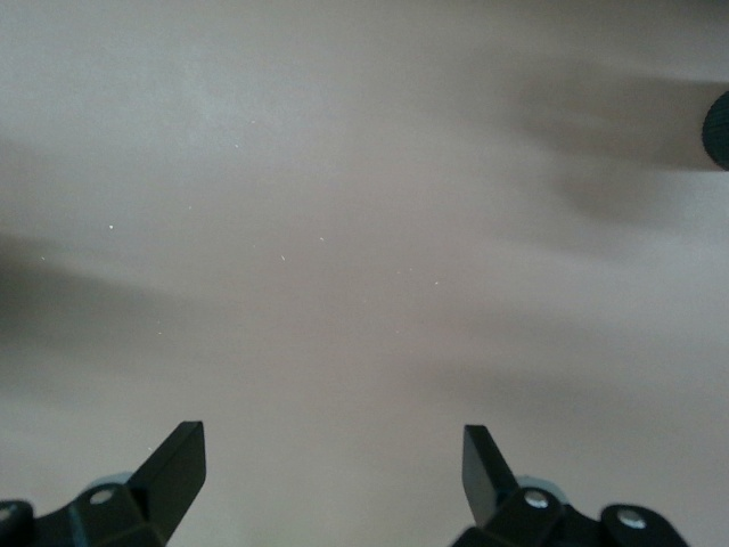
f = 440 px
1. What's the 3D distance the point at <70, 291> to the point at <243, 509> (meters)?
0.380 meters
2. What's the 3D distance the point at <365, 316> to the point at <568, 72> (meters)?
0.369 meters
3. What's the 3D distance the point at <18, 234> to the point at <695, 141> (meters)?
0.830 meters
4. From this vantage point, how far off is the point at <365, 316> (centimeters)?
55.8 centimeters
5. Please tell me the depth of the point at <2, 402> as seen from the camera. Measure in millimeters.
604 millimeters
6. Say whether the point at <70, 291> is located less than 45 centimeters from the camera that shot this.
no
